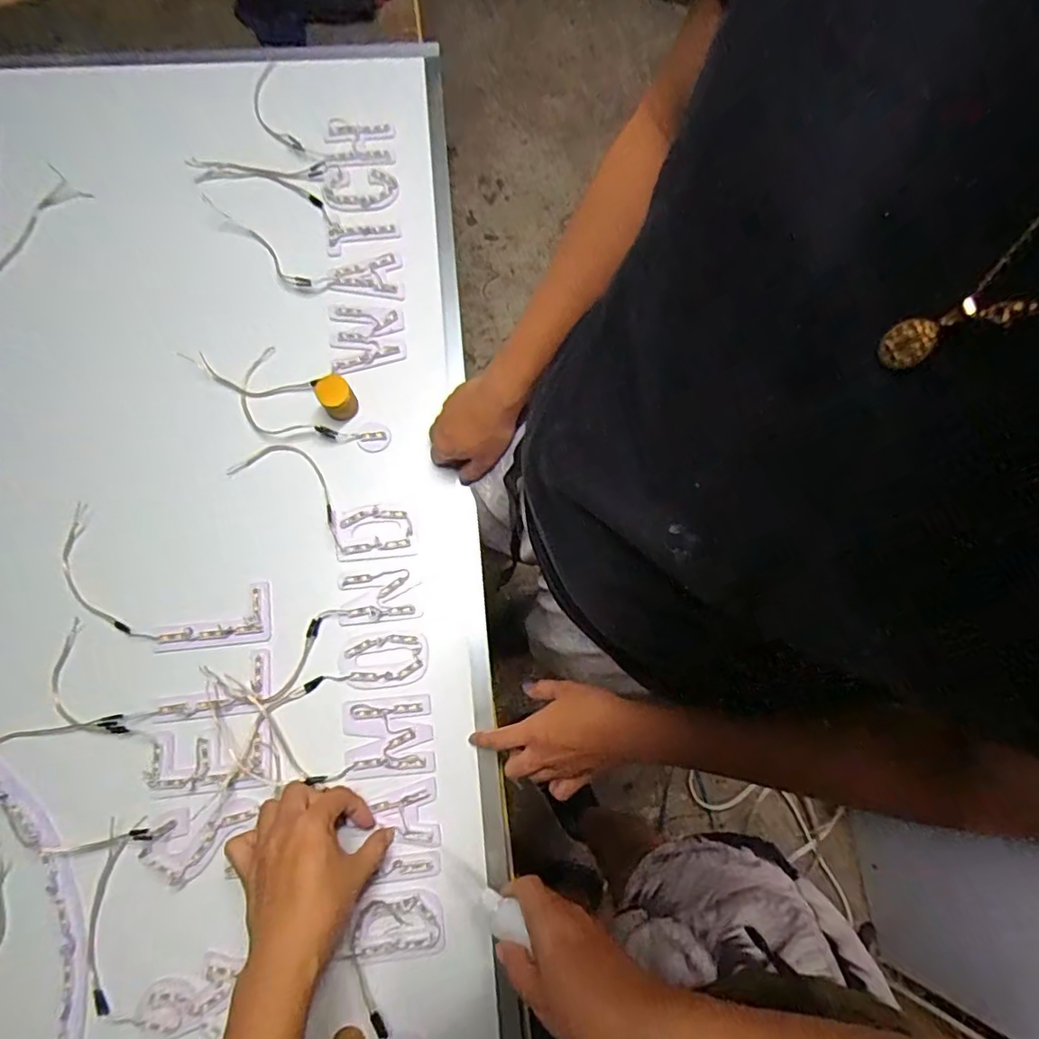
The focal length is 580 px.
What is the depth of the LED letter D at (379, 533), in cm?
58.1
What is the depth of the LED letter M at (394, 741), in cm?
54.6
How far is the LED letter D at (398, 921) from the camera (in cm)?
50.9
